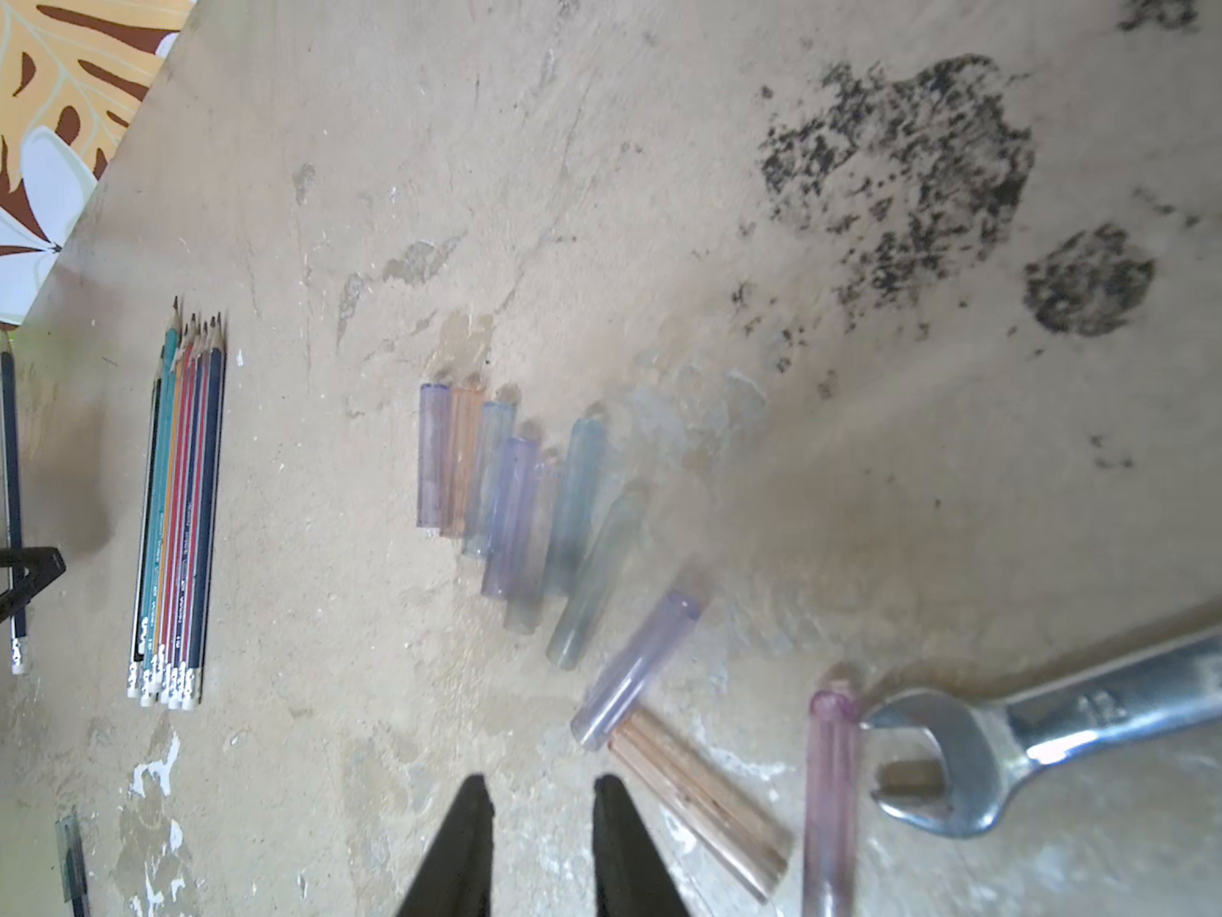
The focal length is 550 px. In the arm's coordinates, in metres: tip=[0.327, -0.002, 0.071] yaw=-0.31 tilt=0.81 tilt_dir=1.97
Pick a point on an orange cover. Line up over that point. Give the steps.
Orange cover: pixel (698, 801)
Going straight down, the gripper lands at: (672, 724)
Gap right in the picture ≈ 0.005 m
Gap up in the picture ≈ -0.017 m
Picture right, in the arm's axes = (cos(yaw), sin(yaw)) = (cos(-0.31), sin(-0.31)) = (0.952, -0.305)
Picture up, in the arm's axes = (-sin(yaw), cos(yaw)) = (0.305, 0.952)
Move = gap right * picture right + gap up * picture up = 0.005 * (0.952, -0.305) + (-0.017) * (0.305, 0.952) = (0.000, -0.018) m
New position = tip + move = (0.327, -0.002) + (0.000, -0.018) = (0.327, -0.020) m
Distance to move = sqrt(0.000^2 + (-0.018)^2) = 0.018 m
Lined up to begin with (within 0.02 m)? 0.018 < 0.02, so yes
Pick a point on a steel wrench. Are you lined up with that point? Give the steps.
Steel wrench: pixel (1075, 737)
Going straight down, the gripper lands at: (672, 724)
Gap right in the picture ≈ 0.078 m
Gap up in the picture ≈ 0.010 m (measured in the arm's xy plane; from this camera angle, the point appears below the landing spot)
Picture right, in the arm's axes = (cos(yaw), sin(yaw)) = (cos(-0.31), sin(-0.31)) = (0.952, -0.305)
Picture up, in the arm's axes = (-sin(yaw), cos(yaw)) = (0.305, 0.952)
Move = gap right * picture right + gap up * picture up = 0.078 * (0.952, -0.305) + 0.010 * (0.305, 0.952) = (0.077, -0.014) m
New position = tip + move = (0.327, -0.002) + (0.077, -0.014) = (0.404, -0.016) m
Distance to move = sqrt(0.077^2 + (-0.014)^2) = 0.078 m
Lined up (within 0.02 m)? 0.078 >= 0.02, so no
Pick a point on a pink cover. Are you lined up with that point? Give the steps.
Pink cover: pixel (830, 814)
Going straight down, the gripper lands at: (672, 724)
Gap right in the picture ≈ 0.036 m
Gap up in the picture ≈ -0.013 m
Picture right, in the arm's axes = (cos(yaw), sin(yaw)) = (cos(-0.31), sin(-0.31)) = (0.952, -0.305)
Picture up, in the arm's axes = (-sin(yaw), cos(yaw)) = (0.305, 0.952)
Move = gap right * picture right + gap up * picture up = 0.036 * (0.952, -0.305) + (-0.013) * (0.305, 0.952) = (0.030, -0.023) m
New position = tip + move = (0.327, -0.002) + (0.030, -0.023) = (0.357, -0.025) m
Distance to move = sqrt(0.030^2 + (-0.023)^2) = 0.038 m
Lined up (within 0.02 m)? 0.038 >= 0.02, so no
